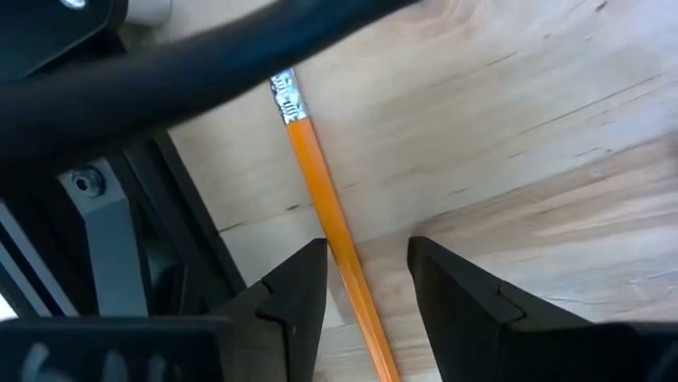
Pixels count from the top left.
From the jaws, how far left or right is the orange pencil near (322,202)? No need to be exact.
16 mm to the left.

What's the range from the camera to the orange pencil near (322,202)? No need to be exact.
103 mm.

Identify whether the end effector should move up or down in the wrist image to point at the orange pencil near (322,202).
Up.

